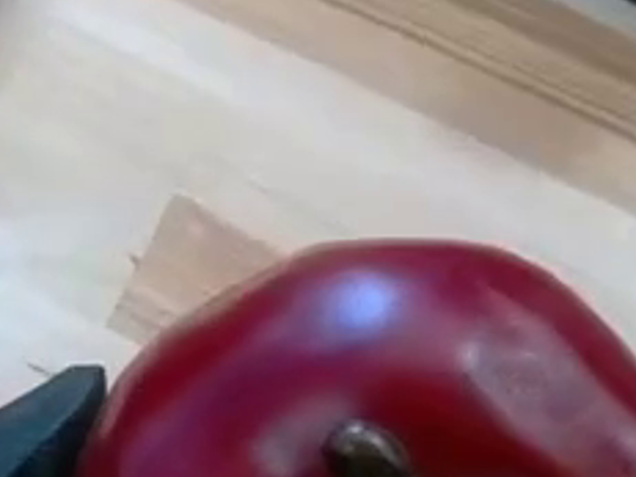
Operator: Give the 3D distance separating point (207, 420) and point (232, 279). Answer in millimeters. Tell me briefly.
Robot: About 75 mm apart.
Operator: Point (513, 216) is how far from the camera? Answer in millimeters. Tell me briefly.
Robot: Estimated at 157 mm.
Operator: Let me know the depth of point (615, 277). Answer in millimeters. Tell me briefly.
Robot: Its depth is about 157 mm.
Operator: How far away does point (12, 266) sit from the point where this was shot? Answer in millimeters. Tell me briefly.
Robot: The depth is 149 mm.
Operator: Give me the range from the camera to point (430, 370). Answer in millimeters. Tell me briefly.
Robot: Its depth is about 75 mm.
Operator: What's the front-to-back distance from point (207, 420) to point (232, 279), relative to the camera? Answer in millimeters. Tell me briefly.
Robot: Something like 75 mm.
